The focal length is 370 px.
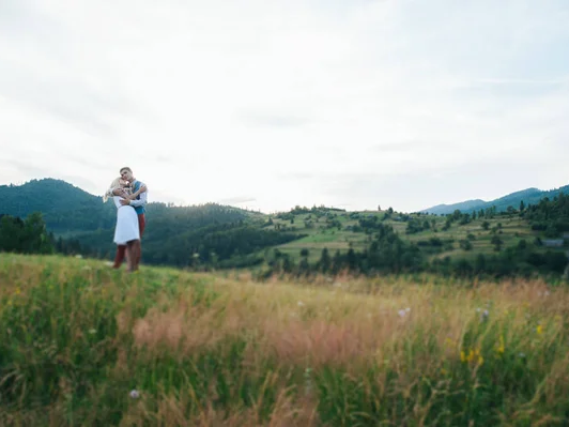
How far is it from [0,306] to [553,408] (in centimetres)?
664

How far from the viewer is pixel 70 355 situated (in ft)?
13.9

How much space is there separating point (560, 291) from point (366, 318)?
4957mm

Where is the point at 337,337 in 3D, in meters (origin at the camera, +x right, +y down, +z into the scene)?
(0.61, 1.44, 4.30)

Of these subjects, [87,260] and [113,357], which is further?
[87,260]

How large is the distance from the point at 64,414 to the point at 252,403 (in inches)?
67.7

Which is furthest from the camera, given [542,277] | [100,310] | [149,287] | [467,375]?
[542,277]

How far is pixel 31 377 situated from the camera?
3993 mm

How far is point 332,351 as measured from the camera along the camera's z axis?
412cm

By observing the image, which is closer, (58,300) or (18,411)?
(18,411)

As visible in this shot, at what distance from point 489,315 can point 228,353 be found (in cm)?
373

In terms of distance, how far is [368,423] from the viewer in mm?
3323

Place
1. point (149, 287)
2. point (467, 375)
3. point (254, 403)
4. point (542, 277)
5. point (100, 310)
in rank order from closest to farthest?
1. point (254, 403)
2. point (467, 375)
3. point (100, 310)
4. point (149, 287)
5. point (542, 277)

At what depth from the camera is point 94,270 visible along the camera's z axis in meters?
7.84

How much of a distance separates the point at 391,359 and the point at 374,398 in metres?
0.63

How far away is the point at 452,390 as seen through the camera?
145 inches

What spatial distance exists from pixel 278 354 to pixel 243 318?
3.99ft

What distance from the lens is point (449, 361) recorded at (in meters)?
4.03

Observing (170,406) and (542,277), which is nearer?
(170,406)

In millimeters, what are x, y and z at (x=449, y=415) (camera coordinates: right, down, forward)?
(1488, 1822, 3340)

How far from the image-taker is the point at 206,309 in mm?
5632

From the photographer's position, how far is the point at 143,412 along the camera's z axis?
340cm

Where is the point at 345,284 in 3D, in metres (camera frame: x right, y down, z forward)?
(1.42, 1.64, 8.58)
